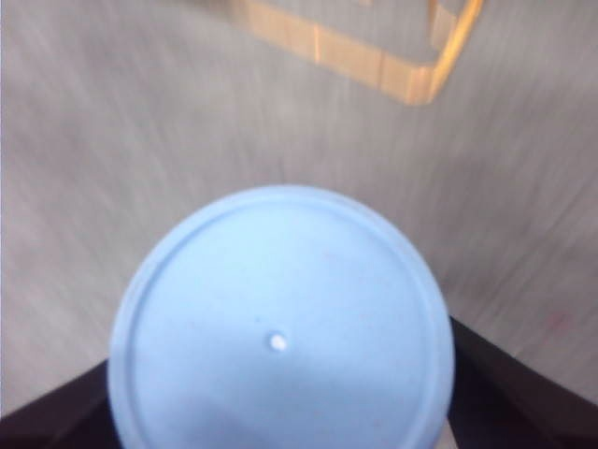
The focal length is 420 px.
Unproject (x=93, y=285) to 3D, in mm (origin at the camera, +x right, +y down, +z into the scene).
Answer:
(-126, 37, 250)

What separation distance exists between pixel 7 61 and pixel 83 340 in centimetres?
20.2

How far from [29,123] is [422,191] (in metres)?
0.26

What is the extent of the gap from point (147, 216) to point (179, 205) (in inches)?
0.84

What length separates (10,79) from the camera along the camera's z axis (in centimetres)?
28.9

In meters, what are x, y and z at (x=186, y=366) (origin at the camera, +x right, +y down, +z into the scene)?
(-0.021, 0.025, 0.075)

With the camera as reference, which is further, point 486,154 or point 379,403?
point 486,154

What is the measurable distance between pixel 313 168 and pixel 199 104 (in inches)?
3.26

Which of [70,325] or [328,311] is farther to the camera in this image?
[70,325]

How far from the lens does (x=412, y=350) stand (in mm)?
73

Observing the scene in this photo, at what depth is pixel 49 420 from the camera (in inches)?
2.76

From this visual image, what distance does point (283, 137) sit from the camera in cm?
24.1

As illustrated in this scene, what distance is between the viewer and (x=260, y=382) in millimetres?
72

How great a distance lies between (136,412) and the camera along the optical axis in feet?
0.25

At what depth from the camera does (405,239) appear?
79 millimetres

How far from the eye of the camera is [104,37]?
10.94 inches

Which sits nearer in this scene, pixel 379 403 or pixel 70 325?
pixel 379 403

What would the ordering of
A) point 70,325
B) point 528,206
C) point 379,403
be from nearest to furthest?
point 379,403
point 528,206
point 70,325

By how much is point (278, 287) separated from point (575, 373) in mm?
182

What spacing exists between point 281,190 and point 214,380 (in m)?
0.04

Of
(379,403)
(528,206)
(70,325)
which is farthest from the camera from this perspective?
(70,325)

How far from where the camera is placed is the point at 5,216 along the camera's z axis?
10.67 inches

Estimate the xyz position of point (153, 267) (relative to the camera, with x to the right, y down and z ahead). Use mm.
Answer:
(-28, 8, 79)
